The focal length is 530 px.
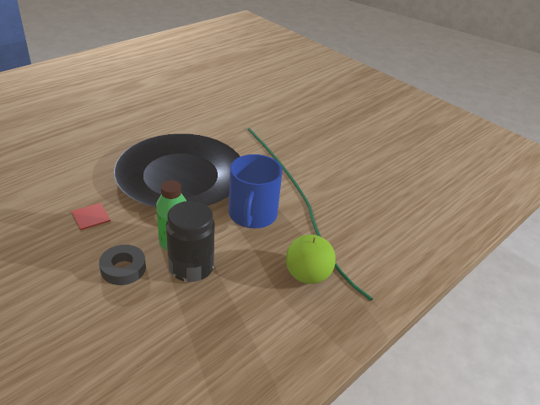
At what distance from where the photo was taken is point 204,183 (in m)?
0.995

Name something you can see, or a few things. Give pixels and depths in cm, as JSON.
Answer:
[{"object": "plate", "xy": [177, 163], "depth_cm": 103.9}, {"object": "jar", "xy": [190, 240], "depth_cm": 74.7}, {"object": "tile", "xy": [90, 216], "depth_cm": 90.1}]

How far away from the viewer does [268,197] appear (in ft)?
2.882

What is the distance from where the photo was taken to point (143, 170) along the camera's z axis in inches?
39.85

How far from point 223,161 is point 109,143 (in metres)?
0.241

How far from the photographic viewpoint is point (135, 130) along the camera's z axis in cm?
112.6

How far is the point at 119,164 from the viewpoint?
99.7 centimetres

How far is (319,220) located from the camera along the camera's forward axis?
0.944 m

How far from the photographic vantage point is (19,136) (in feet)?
3.527

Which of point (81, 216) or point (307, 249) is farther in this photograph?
point (81, 216)

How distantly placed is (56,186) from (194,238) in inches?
14.18

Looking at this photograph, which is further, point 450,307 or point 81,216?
point 450,307

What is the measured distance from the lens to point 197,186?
0.988 m

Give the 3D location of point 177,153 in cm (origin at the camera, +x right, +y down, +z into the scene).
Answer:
(-18.6, -9.8, 106.3)

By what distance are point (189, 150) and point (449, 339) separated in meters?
1.118

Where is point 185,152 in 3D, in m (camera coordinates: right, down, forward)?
(-0.171, -0.101, 1.068)

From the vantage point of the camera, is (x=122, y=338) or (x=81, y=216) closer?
(x=122, y=338)

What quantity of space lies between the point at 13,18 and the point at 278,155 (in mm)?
1741
